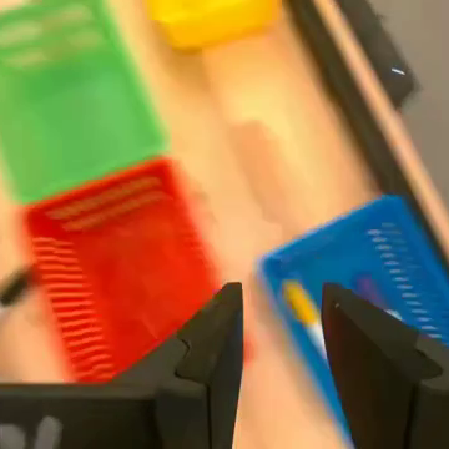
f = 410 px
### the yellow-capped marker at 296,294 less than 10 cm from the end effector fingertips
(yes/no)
No.

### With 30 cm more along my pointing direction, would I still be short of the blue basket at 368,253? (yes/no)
No.

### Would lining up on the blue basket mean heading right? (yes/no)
Yes.

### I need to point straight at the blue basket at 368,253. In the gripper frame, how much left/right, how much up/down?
Right by 9.3 cm, down by 8.3 cm.

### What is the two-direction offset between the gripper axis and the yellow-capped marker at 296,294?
Right by 3.1 cm, down by 10.8 cm.

